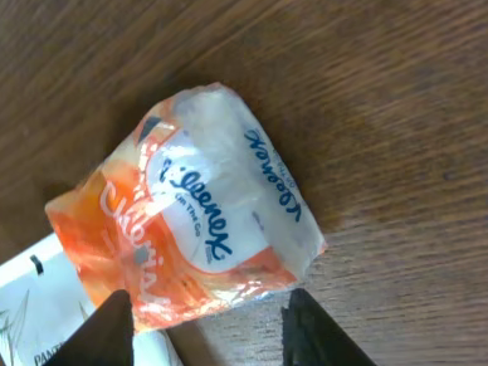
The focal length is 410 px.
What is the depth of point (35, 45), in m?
0.157
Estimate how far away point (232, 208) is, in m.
0.096
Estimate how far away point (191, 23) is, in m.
0.115
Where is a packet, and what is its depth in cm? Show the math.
Position in the image: (185, 227)
Edge pixels: (135, 129), (227, 307)
Size in the image = √((227 - 135)² + (307 - 129)²) = 200 px
Physical size ≈ 5.1 cm
Depth = focal length · physical size / size in the image = 410 · 5.1 / 200 = 10.5 cm
